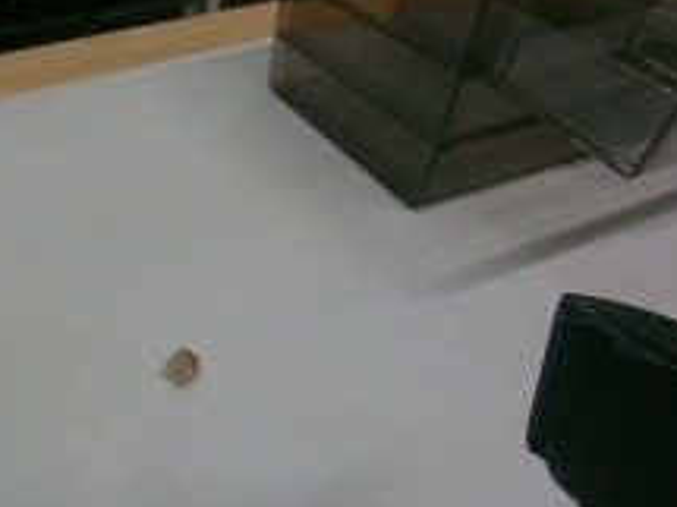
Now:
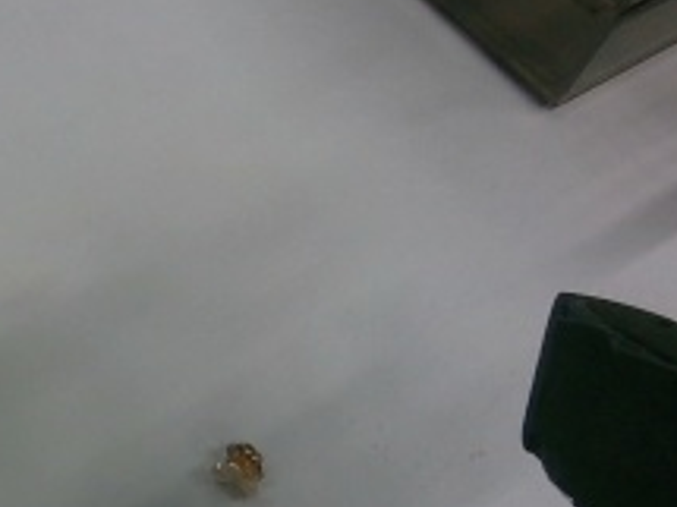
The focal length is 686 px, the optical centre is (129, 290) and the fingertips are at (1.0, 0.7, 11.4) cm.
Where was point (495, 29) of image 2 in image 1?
[388, 169]
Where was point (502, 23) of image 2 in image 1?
[393, 166]
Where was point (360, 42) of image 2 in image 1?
[295, 168]
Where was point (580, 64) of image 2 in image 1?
[426, 179]
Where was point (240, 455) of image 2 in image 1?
[184, 357]
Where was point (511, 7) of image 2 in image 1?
[400, 157]
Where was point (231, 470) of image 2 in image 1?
[176, 365]
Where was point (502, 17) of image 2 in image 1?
[394, 162]
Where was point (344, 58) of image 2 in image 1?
[283, 175]
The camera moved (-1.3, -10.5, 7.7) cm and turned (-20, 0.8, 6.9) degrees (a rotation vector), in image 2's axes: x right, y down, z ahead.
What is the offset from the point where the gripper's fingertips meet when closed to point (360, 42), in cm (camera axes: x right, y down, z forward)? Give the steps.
In image 1: (295, 168)
Lens distortion: small
Without the rotation = (295, 168) rotated by (20, -0.8, -6.9) degrees = (274, -129)
Shift in y = -129 - 42 = -171 px
Pixels from centre = -129 - 290 = -419 px
Depth = (focal length * move down - pixels from centre * move ahead) / shift = (686 * (-10.5) - (-419) * 7.7) / (-171) = (-7203 - (-3226.3)) / (-171) = -3976.7 / (-171) = 23.3 cm
Right of the camera = (x - centre x) * depth / focal length = (360 - 129) * 23.3 / 686 = 7.8 cm
Down from the camera = (y - centre y) * depth / focal length = (42 - 290) * 23.3 / 686 = -8.4 cm
Offset = (right, down, depth) - fingertips = (7.8, -8.4, 23.3) - (1.0, 0.7, 11.4) = (6.8, -9.1, 11.9) cm
Between the fingers? no
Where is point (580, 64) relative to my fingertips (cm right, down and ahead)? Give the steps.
In image 1: (426, 179)
Lens distortion: small
Without the rotation = (426, 179) rotated by (20, -0.8, -6.9) degrees = (422, -133)
Shift in y = -133 - 64 = -197 px
Pixels from centre = -133 - 290 = -423 px
Depth = (focal length * move down - pixels from centre * move ahead) / shift = (686 * (-10.5) - (-423) * 7.7) / (-197) = (-7203 - (-3257.1)) / (-197) = -3945.9 / (-197) = 20.0 cm
Right of the camera ~ 13.3 cm
Down from the camera ~ -6.7 cm
Offset = (right, down, depth) - fingertips = (13.3, -6.7, 20.0) - (1.0, 0.7, 11.4) = (12.3, -7.4, 8.6) cm
Between the fingers? no
